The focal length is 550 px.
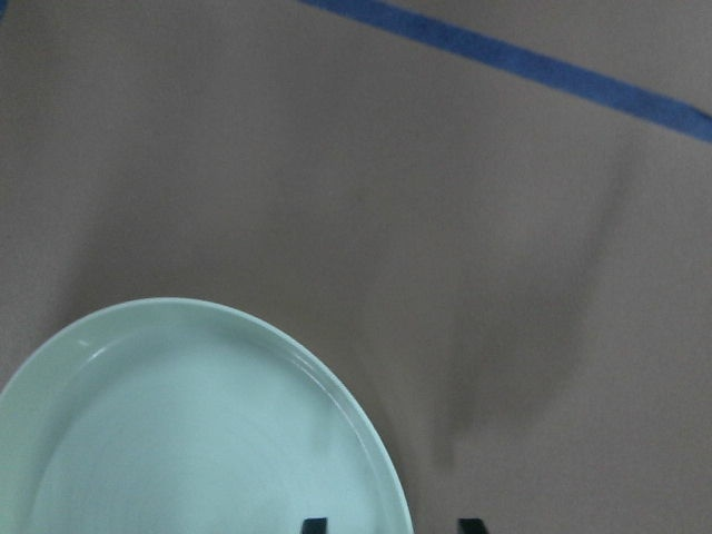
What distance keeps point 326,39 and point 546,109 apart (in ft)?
0.283

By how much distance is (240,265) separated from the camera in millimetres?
207

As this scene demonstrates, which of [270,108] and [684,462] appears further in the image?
[270,108]

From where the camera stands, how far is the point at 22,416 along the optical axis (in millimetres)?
213

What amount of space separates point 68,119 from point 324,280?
0.132 m

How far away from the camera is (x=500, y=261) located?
188 mm

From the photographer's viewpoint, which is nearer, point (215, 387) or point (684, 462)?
point (684, 462)

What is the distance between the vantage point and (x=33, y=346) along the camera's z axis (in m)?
0.227

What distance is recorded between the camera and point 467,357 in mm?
188

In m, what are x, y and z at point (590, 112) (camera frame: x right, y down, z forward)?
(0.064, -0.053, 0.185)

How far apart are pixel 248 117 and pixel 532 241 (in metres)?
0.117

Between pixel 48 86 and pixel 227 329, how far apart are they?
0.135 meters

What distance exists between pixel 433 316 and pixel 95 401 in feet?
0.454

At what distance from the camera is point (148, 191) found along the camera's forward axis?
216 millimetres

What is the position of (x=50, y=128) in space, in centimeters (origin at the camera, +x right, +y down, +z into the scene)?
(-14.8, -5.9, 22.7)

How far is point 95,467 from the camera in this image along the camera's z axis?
21.4 cm

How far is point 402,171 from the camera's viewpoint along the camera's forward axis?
19.6 cm

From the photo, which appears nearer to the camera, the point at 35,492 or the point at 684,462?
the point at 684,462

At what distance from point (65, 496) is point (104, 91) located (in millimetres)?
165

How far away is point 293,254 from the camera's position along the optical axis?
0.203 m

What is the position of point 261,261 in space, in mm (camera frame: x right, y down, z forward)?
(-53, -2, 205)
